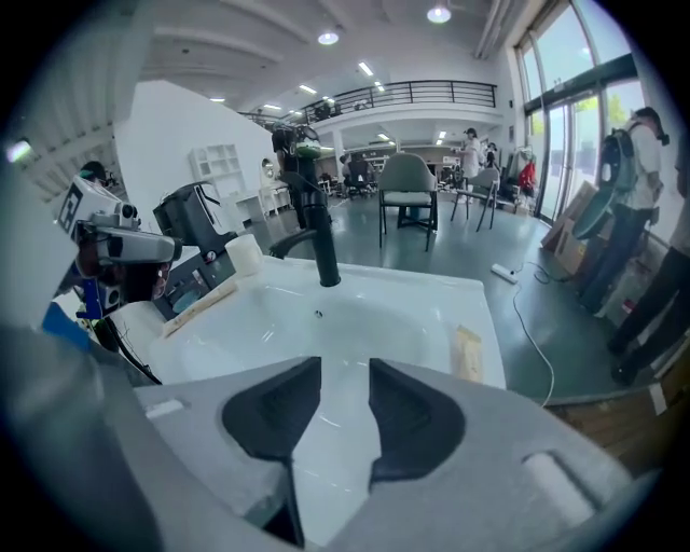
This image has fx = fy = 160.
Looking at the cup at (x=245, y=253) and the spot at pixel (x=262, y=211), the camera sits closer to the cup at (x=245, y=253).
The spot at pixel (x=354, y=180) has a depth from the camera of thirteen feet.
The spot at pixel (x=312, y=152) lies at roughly five feet from the camera.
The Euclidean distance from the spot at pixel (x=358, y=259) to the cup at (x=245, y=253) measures four feet.
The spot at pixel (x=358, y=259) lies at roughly five feet from the camera.
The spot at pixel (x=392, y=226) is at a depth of seven feet.
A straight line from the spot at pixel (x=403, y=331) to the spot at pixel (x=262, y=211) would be thirteen feet long.
